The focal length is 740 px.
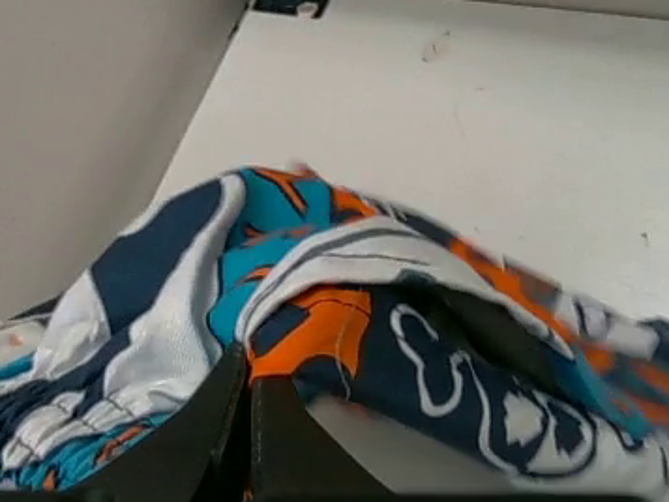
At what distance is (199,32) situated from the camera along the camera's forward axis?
885 millimetres

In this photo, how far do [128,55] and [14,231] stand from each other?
9.32 inches

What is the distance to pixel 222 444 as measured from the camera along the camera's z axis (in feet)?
0.30

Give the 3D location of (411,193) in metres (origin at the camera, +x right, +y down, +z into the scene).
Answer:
(0.066, -0.049, 0.648)

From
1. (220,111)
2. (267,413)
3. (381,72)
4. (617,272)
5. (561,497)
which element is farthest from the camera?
(220,111)

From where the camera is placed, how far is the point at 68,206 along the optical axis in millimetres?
829

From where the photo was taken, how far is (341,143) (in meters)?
0.71

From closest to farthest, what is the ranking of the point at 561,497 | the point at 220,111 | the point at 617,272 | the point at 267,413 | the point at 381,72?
the point at 561,497
the point at 267,413
the point at 617,272
the point at 381,72
the point at 220,111

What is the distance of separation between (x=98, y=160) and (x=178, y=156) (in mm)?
98

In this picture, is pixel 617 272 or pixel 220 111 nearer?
pixel 617 272

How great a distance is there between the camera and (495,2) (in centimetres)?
66.5

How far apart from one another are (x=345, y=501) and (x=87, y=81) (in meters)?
0.84

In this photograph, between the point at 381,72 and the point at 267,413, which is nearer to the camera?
the point at 267,413

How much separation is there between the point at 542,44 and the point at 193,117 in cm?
40.7

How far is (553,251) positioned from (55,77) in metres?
0.54

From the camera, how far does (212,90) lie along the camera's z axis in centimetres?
83.3

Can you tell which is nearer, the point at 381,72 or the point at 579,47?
the point at 579,47

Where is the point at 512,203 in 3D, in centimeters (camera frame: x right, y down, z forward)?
(14.0, -3.8, 59.5)

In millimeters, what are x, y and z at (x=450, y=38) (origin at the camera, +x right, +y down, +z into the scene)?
(104, -193, 680)

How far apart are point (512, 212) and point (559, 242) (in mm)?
47

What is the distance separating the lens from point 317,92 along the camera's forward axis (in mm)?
746

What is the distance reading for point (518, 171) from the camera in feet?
1.97

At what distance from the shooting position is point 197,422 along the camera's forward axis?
0.10 metres
